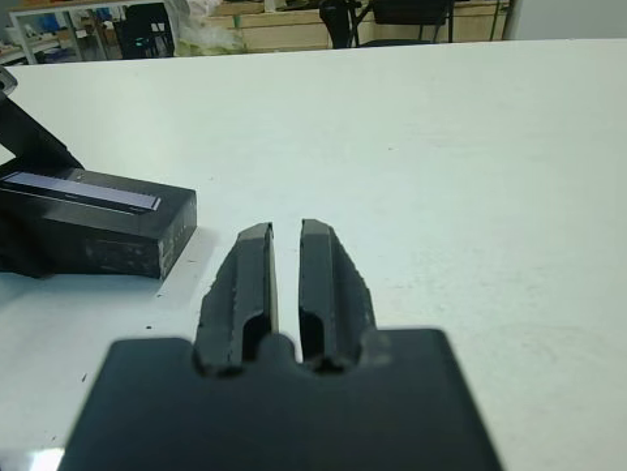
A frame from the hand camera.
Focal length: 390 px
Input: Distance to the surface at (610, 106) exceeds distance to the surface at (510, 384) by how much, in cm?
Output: 23.0 cm.
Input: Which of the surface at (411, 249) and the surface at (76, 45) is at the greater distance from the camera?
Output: The surface at (76, 45).
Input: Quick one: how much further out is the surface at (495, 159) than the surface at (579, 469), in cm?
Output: 17.4 cm.
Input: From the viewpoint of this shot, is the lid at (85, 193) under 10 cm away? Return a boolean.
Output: False
